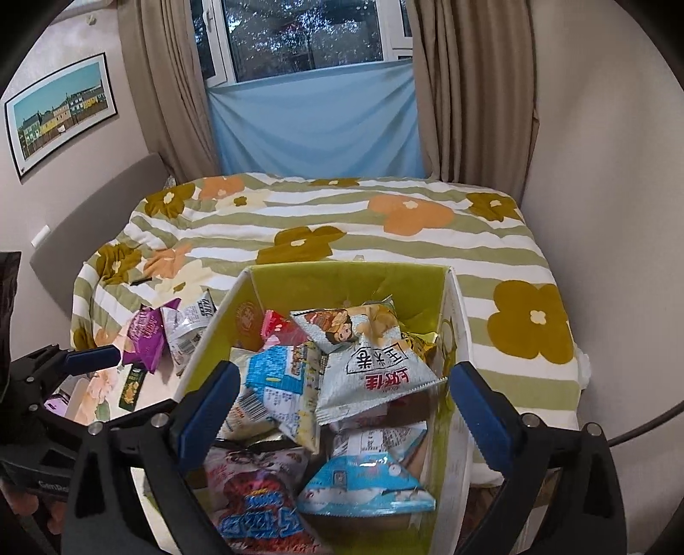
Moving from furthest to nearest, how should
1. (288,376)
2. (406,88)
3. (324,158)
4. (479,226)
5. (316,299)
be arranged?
(324,158)
(406,88)
(479,226)
(316,299)
(288,376)

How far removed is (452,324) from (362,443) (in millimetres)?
141

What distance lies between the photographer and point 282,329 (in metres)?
0.295

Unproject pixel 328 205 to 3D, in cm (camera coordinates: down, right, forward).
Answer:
(-32.6, -5.1, 95.1)

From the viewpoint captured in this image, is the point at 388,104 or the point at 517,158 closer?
the point at 517,158

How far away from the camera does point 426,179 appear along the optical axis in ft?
3.579

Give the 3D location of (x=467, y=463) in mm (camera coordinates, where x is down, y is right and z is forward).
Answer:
(113, 82, 131)

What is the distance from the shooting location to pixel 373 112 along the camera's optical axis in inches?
43.90

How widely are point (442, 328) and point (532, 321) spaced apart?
1.381 feet

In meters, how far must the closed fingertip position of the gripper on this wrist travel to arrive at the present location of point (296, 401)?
0.098

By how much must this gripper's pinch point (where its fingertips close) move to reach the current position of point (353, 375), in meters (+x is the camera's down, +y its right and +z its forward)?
(0.024, 0.007, 0.056)

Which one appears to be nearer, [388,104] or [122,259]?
[122,259]

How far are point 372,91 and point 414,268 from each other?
124.5 centimetres

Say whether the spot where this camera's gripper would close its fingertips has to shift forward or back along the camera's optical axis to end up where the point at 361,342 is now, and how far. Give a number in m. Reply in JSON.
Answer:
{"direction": "forward", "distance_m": 0.067}

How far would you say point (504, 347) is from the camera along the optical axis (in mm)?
496

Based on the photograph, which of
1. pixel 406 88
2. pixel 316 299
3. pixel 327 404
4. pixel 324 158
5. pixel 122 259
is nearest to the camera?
pixel 327 404

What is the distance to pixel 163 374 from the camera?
0.355m

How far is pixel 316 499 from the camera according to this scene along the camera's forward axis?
6.58 inches

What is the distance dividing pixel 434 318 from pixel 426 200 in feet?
2.535

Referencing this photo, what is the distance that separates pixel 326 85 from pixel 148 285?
4.161 feet

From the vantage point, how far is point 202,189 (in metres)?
1.141

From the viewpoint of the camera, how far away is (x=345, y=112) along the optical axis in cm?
114.7

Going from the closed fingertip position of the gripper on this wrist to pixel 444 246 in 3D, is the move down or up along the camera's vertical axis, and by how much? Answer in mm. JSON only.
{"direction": "up", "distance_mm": 174}

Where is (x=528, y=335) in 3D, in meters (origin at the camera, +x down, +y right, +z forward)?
(0.103, 0.435, 0.496)

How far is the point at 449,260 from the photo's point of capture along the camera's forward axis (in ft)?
2.324

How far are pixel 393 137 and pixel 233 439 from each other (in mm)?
1426
